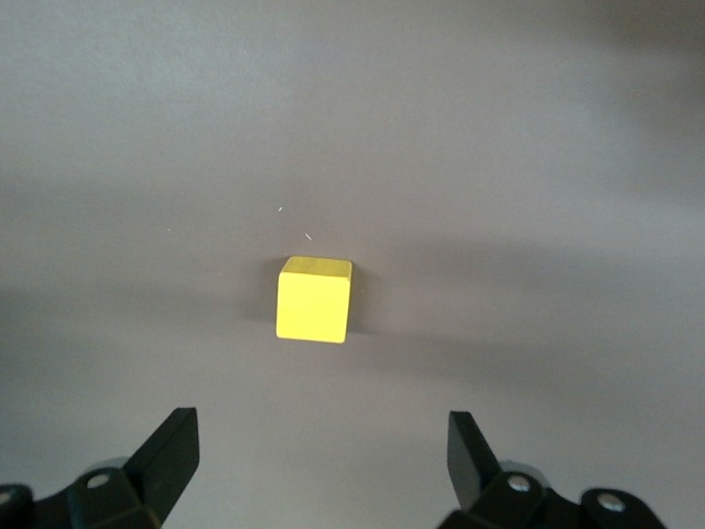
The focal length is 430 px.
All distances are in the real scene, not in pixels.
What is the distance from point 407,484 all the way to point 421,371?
4.65 inches

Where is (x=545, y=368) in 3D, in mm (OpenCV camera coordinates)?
(163, 88, 363)

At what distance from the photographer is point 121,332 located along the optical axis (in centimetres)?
36.0

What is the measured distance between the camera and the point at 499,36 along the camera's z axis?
295 mm

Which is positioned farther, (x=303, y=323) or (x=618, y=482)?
(x=618, y=482)

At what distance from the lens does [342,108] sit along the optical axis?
31.0 centimetres

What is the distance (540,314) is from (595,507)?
0.273 meters

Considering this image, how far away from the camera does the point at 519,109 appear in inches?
12.12

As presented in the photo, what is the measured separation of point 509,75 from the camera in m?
0.302

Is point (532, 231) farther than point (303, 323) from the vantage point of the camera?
Yes

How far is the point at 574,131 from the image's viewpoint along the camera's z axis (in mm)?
311

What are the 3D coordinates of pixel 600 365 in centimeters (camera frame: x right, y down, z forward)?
(21.0, 8.5, 36.1)

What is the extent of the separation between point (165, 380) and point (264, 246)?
15.4cm

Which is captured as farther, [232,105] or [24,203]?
[24,203]

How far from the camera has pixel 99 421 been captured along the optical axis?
0.385 meters

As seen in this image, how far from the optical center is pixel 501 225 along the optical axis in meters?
0.331

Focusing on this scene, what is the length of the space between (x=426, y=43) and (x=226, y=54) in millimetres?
142

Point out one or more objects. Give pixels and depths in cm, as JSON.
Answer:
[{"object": "block", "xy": [314, 301], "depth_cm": 29.7}]
